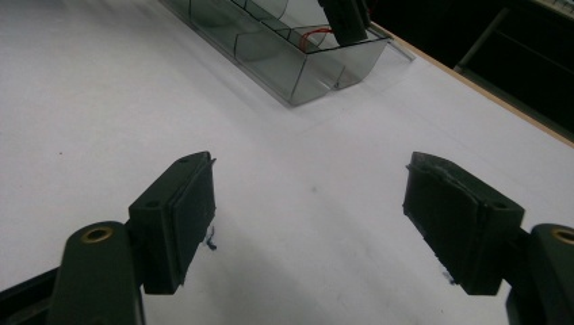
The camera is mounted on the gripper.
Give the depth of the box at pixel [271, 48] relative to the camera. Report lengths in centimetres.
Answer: 19.4
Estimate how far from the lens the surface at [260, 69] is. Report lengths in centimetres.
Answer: 21.2
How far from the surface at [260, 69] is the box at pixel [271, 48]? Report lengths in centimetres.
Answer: 2.2
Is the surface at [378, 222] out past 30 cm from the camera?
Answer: No
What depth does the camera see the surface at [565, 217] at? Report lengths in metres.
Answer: 0.227
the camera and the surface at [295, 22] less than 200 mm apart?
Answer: No
